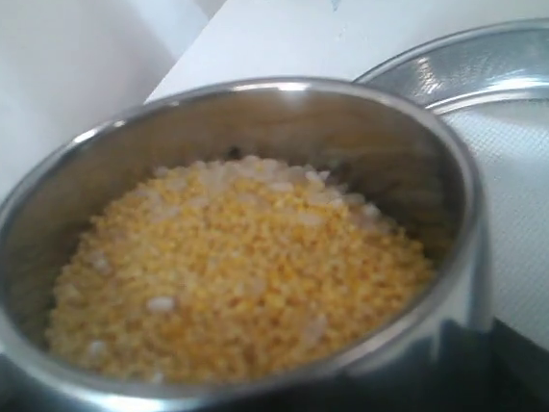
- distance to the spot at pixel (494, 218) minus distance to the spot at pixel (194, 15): -0.296 m
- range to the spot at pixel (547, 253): 0.222 m
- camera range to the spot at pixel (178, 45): 0.531 m
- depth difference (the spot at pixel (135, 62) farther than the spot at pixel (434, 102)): 0.202 m
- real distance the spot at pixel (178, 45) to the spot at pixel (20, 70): 0.176 m
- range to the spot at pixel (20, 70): 0.415 m
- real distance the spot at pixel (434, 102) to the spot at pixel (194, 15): 0.347 m
